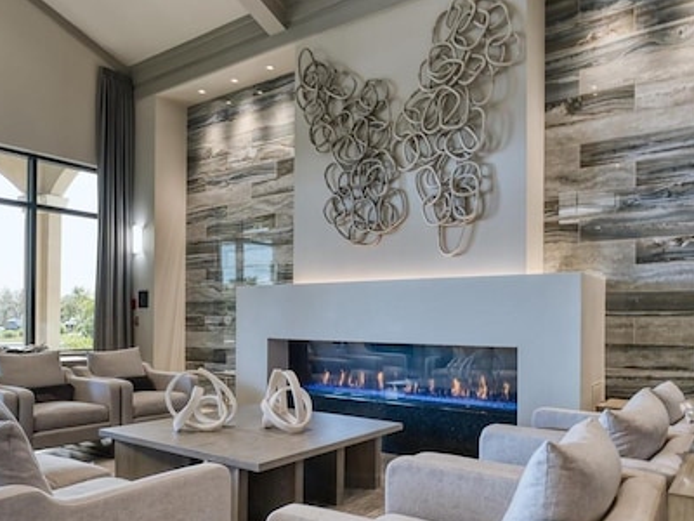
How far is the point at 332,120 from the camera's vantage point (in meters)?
5.54

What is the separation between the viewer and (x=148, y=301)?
23.0ft

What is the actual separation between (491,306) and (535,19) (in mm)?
2290

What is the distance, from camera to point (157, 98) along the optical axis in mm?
7219

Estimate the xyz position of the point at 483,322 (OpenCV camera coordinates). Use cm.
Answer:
(104, 48, 437)

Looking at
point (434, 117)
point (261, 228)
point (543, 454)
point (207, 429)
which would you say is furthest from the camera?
point (261, 228)

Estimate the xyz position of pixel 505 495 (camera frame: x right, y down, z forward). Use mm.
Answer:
(589, 876, 2062)

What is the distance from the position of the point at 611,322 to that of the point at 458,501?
9.14 ft

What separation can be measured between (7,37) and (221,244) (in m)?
3.06

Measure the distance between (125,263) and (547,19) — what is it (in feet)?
17.2

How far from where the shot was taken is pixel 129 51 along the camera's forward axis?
7.10 m

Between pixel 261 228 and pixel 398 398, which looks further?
pixel 261 228

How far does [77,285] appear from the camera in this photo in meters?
6.76

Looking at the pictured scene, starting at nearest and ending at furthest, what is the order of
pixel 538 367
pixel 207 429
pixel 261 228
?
pixel 207 429 < pixel 538 367 < pixel 261 228

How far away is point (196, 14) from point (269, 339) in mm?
3543

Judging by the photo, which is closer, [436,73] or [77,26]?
[436,73]

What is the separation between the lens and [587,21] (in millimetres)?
4756

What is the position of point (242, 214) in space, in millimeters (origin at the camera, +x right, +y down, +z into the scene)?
(-1243, -524, 6813)

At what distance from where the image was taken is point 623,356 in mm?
4320

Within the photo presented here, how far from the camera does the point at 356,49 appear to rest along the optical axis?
18.0 ft

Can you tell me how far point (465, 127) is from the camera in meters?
4.72

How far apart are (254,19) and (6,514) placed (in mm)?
5552

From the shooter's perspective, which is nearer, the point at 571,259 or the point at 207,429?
the point at 207,429
